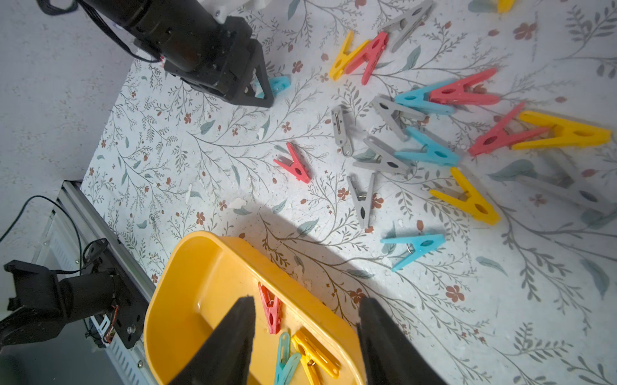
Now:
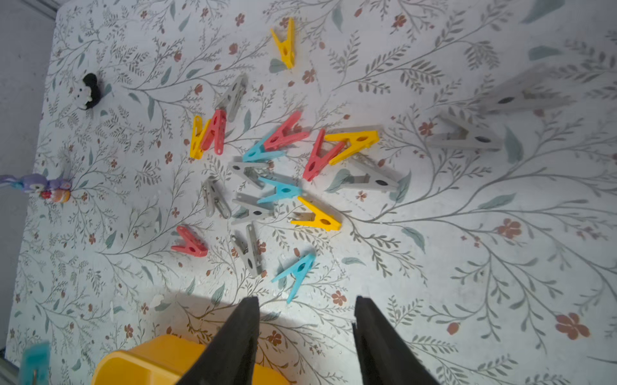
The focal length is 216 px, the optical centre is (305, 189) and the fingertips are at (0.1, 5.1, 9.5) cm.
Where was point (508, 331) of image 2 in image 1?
out of view
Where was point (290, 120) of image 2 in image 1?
[476, 76]
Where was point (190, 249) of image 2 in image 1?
[295, 170]
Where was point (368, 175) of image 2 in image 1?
[569, 179]
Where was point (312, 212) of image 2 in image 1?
[460, 192]
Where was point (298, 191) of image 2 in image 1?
[456, 161]
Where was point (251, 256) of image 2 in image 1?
[366, 206]
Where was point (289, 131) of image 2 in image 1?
[468, 89]
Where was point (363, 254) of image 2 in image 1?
[509, 263]
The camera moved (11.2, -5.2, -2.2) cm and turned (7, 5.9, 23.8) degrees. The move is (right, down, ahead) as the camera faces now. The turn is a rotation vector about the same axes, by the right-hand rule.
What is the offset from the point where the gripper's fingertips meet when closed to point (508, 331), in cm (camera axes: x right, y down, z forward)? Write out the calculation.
Match in image 1: out of view, so can't triangulate
Estimated depth ≈ 17.9 cm
Right of the camera ≈ 16.8 cm
Down from the camera ≈ 11.1 cm
Offset = (right, down, depth) - fingertips = (16.8, 11.1, 17.9) - (0.1, 5.1, 9.5) = (16.7, 6.0, 8.4) cm
Between the fingers? no
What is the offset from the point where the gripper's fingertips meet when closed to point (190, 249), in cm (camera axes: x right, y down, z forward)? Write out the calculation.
Match in image 1: (295, 170)
Lens distortion: small
Corrected for the turn = (295, 170) rotated by (-7, -5.9, -23.8) degrees = (272, 206)
Parallax in x = 272 - 190 = 82 px
Pixels from centre = 272 - 305 = -33 px
Depth = (focal length × move right - pixels from centre × move ahead) / parallax = (216 × 11.2 - (-33) × (-2.2)) / 82 = (2419.2 - 72.6) / 82 = 2346.6 / 82 = 28.6 cm
Right of the camera ≈ -15.2 cm
Down from the camera ≈ 7.5 cm
Offset = (right, down, depth) - fingertips = (-15.2, 7.5, 28.6) - (0.1, 5.1, 9.5) = (-15.3, 2.4, 19.1) cm
Between the fingers? no
